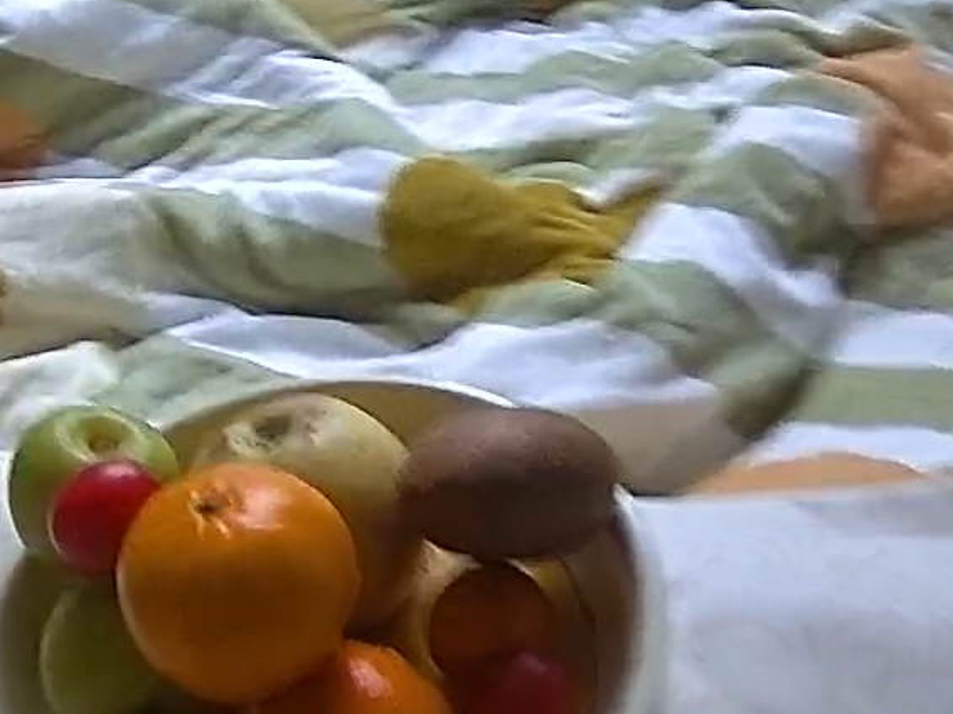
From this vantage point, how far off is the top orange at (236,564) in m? 0.261 meters.
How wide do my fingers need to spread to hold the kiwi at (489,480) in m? 0.038 meters.
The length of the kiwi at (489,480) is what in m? 0.054 meters.
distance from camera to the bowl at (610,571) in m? 0.333 meters.
